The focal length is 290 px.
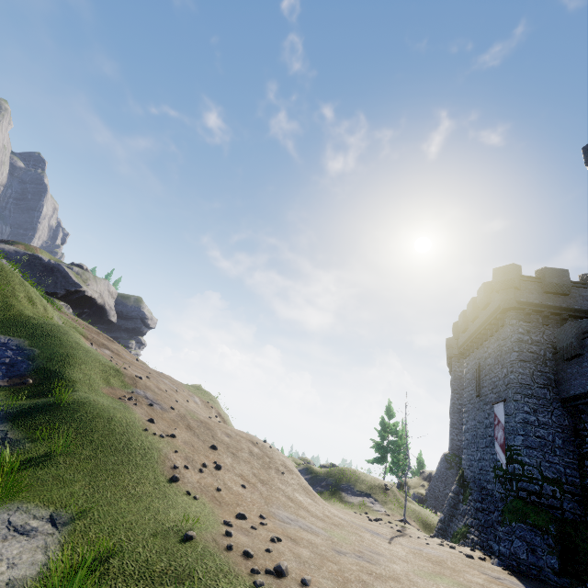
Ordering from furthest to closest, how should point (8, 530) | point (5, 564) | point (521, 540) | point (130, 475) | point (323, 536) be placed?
point (521, 540) > point (323, 536) > point (130, 475) > point (8, 530) > point (5, 564)

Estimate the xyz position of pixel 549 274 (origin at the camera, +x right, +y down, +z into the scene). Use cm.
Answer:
(1705, -132, 1959)

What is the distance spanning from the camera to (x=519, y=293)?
19.9 metres

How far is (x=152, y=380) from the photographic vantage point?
2009 centimetres

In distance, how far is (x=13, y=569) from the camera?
4.91m

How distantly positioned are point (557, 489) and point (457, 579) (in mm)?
10024

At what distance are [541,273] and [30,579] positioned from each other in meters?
26.9

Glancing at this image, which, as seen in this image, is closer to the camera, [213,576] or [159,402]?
[213,576]

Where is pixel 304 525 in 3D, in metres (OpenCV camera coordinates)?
(0.36, 7.99, 10.12)

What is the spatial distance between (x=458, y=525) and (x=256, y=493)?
1788 cm

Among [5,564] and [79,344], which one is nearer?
[5,564]

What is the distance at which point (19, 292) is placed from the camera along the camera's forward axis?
791 inches

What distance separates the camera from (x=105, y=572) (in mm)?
5281

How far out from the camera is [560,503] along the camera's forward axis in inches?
587

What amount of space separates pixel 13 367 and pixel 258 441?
12.3 m

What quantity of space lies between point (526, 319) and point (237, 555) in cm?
2132

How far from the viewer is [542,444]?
16.2m

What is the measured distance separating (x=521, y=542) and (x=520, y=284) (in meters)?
14.7

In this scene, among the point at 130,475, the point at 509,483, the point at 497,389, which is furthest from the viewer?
the point at 497,389

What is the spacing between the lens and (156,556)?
19.4 feet

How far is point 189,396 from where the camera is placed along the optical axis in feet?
75.9

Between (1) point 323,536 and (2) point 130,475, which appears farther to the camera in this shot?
(1) point 323,536

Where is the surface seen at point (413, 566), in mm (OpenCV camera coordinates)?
(3938, 8947, 9656)
